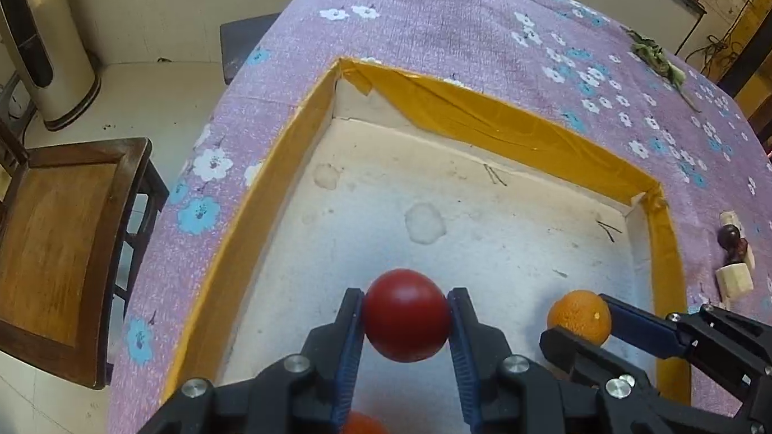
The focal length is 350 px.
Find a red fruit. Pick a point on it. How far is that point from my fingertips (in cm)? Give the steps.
Where the fingertips would meet: at (403, 298), depth ≈ 13.1 cm
Red fruit: at (404, 307), depth ≈ 10.4 cm
Ahead = object depth − fingertip depth = 10.4 − 13.1 = -2.7 cm
Right of the fingertips ≈ 0.0 cm
Down from the fingertips ≈ -0.4 cm
Total distance = √(ahead² + right² + down²) = √((-2.7)² + 0.0² + (-0.4)²) = 2.7 cm
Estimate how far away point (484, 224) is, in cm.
18.7
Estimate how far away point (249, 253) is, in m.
0.13
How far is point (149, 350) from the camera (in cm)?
11.7
